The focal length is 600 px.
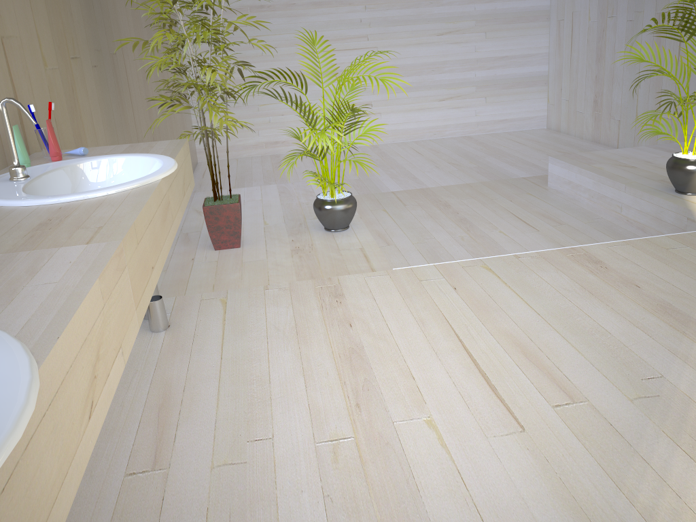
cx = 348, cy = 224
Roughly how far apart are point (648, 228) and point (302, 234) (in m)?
2.23

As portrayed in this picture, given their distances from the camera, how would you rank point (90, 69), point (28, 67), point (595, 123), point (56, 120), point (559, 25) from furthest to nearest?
point (559, 25), point (595, 123), point (90, 69), point (56, 120), point (28, 67)

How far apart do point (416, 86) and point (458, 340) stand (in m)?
5.81

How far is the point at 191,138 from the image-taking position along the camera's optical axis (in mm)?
6995

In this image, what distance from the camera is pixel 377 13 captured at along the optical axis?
7251 mm

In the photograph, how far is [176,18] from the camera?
6875mm

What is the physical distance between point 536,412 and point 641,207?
2.63 meters

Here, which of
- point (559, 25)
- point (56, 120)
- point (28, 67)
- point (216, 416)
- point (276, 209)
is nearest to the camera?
point (216, 416)

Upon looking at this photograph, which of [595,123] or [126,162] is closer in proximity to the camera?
[126,162]

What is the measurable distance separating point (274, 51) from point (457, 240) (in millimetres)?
4171

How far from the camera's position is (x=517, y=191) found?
201 inches

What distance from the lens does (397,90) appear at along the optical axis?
24.8 feet

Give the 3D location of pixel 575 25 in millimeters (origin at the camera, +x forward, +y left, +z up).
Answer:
(7016, -2651, 2325)

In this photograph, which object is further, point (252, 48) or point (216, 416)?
point (252, 48)

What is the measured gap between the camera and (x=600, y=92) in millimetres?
6660

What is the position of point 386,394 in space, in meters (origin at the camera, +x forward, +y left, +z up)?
(1.91, -0.12, -0.54)

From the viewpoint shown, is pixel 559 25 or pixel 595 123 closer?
pixel 595 123

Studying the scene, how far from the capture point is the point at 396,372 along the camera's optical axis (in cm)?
203

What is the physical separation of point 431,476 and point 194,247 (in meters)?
2.24

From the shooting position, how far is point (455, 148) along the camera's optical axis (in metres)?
7.09

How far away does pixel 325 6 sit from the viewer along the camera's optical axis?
7141 millimetres

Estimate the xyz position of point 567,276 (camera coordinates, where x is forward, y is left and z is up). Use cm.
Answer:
(268, -98, -23)

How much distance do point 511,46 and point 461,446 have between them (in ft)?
22.5
